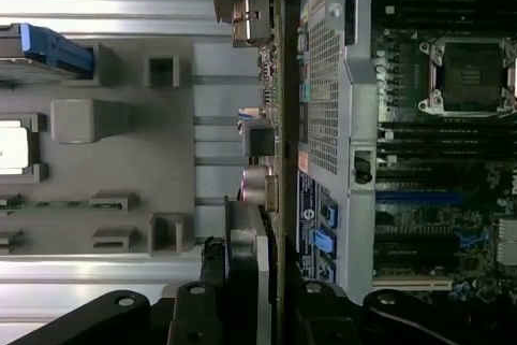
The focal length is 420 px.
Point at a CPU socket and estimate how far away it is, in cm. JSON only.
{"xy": [470, 69], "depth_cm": 39.7}
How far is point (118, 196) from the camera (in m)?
0.39
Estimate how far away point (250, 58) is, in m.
0.41
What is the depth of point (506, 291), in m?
0.41
